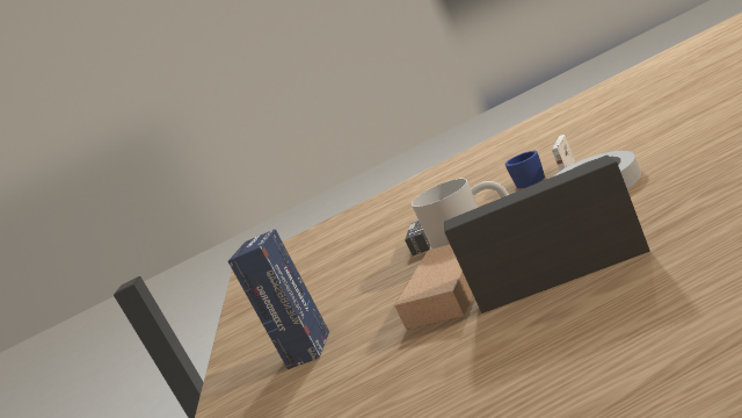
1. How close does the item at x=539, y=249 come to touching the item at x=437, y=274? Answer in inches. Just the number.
0.4
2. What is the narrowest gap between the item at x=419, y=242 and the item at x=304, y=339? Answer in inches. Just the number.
7.0
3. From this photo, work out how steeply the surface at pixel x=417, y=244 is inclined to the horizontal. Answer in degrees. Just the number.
90
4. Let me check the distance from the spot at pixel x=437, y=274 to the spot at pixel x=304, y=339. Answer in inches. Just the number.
6.4
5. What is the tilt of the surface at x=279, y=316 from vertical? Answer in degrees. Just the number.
0
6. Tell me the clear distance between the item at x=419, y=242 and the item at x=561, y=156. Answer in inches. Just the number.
7.9
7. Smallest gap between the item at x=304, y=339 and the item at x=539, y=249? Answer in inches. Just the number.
7.4
